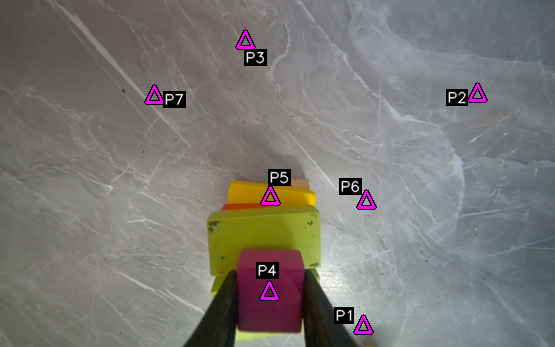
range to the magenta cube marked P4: 85 mm
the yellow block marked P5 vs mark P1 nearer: the yellow block marked P5
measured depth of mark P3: 152 mm
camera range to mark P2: 166 mm
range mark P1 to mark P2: 215 mm
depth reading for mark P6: 168 mm
